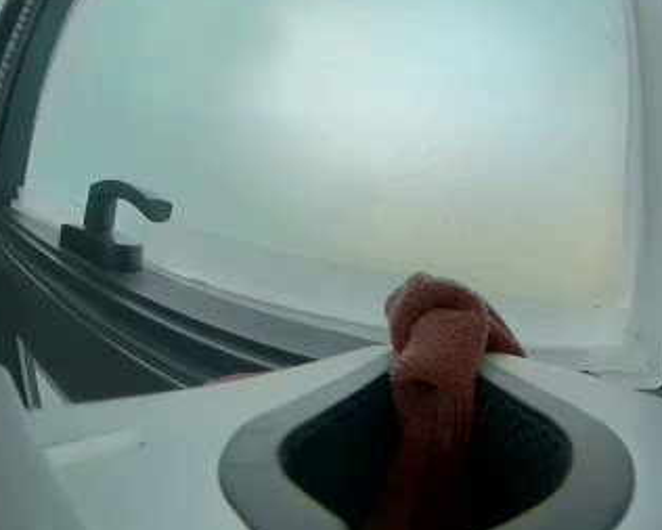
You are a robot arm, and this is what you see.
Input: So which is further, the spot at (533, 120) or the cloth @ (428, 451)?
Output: the spot at (533, 120)
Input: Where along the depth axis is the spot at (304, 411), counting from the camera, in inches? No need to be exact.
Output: approximately 3 in
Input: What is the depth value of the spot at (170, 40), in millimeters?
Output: approximately 259 mm
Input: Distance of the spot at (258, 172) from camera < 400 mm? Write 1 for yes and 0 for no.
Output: 1
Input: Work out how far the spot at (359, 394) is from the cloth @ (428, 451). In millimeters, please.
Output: approximately 30 mm
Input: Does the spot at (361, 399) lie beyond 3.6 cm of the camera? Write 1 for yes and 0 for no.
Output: 1
